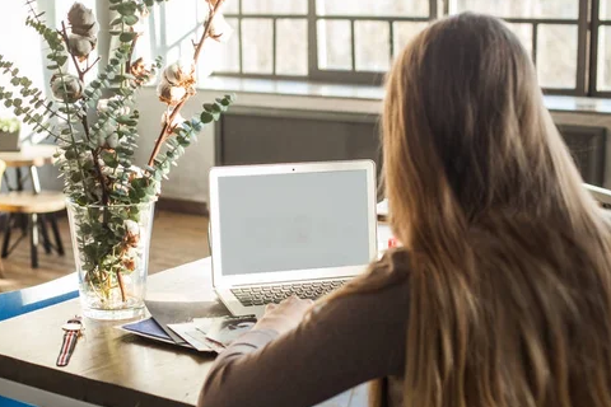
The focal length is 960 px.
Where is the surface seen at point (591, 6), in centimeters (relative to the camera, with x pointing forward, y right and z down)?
(525, 157, -108)

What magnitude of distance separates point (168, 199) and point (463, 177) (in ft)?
18.0

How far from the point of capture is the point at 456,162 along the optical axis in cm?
112

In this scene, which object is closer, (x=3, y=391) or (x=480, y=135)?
(x=480, y=135)

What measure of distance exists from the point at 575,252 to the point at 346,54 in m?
5.22

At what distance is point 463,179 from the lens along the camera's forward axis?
113cm

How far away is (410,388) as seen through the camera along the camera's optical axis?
1108 millimetres

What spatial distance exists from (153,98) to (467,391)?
5447 mm

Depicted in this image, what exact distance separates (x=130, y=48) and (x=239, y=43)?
513cm

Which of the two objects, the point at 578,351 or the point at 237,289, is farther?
the point at 237,289

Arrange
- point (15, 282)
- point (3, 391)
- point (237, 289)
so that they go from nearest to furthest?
point (3, 391) < point (237, 289) < point (15, 282)

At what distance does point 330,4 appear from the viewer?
6256 millimetres

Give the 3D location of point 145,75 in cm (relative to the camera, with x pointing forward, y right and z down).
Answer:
(164, -27, -22)

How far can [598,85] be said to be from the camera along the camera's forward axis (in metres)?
5.37

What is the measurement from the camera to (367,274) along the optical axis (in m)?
1.13

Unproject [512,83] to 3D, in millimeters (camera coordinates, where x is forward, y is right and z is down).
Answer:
(1113, 240, -140)

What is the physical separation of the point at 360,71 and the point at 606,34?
160 cm

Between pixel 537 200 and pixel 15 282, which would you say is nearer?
pixel 537 200

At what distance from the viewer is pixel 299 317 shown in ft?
4.63

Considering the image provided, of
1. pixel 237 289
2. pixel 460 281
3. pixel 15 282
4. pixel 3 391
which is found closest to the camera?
pixel 460 281

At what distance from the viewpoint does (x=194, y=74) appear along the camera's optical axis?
1.62m

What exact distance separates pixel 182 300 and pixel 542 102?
2.83 ft

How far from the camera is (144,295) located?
1.73 meters
